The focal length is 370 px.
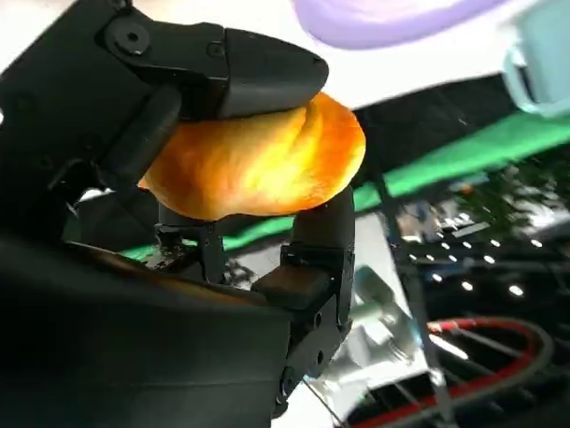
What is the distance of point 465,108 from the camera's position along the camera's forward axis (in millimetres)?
768

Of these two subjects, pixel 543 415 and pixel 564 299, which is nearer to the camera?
pixel 543 415

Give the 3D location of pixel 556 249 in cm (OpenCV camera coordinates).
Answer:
(323.5, 43.0, 428.8)

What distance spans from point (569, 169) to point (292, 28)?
159.68 inches

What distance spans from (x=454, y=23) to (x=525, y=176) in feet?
12.98

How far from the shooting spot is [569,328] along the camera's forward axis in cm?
404.4

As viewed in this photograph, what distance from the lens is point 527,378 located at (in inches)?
140.37

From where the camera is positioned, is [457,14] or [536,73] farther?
[536,73]

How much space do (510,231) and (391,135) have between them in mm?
3644

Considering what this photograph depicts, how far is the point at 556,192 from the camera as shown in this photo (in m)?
3.43

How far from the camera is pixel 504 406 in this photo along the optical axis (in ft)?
11.41

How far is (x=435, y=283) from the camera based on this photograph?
488.4 centimetres

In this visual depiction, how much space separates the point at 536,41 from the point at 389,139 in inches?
17.81

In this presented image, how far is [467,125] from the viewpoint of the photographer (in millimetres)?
767

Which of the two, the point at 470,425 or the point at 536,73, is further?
the point at 470,425

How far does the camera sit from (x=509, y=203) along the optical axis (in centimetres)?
367.1

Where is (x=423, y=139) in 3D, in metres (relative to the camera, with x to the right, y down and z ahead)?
(0.296, -0.159, 0.779)
